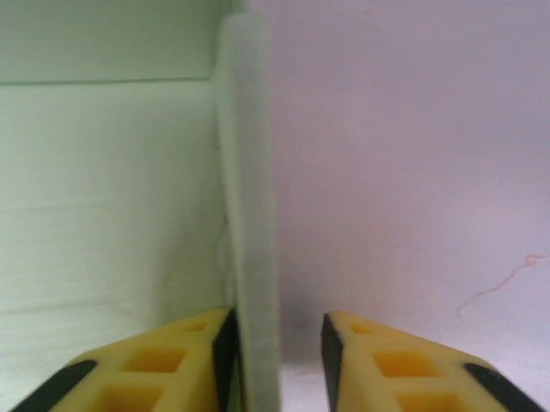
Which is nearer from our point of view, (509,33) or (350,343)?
(350,343)

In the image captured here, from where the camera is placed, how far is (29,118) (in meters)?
0.08

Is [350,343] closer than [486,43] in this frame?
Yes

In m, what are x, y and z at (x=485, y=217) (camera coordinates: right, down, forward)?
(0.065, 0.004, 0.102)

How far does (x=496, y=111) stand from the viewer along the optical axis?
9.7cm

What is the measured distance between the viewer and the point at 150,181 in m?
0.08

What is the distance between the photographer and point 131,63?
7.9 centimetres

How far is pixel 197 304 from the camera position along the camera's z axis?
0.09 m

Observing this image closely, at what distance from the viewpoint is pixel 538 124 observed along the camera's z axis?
0.328 feet

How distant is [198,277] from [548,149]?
0.363ft

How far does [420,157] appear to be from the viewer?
9.6cm

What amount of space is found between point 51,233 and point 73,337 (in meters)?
0.03

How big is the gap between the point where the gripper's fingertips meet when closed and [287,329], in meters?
0.005

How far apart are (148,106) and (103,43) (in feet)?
0.06

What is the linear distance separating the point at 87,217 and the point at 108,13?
0.05 m

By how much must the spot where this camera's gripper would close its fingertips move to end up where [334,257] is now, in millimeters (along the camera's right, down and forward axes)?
(16, -19, 2)

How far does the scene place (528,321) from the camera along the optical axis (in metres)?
0.11

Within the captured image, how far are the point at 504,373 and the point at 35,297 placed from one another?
14.3cm

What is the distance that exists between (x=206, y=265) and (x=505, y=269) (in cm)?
9.3

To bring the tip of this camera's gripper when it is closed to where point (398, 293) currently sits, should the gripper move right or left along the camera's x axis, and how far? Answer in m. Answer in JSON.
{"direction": "right", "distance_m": 0.036}

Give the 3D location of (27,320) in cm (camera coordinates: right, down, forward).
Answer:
(-6.1, 2.9, 8.3)

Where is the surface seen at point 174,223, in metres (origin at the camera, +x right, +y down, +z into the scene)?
(-0.025, 0.005, 0.087)

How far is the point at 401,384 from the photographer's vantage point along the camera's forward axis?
5.7 centimetres
